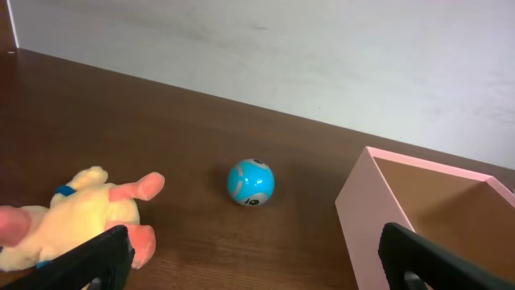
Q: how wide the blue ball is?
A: 5.8 cm
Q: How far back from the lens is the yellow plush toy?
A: 21.9 cm
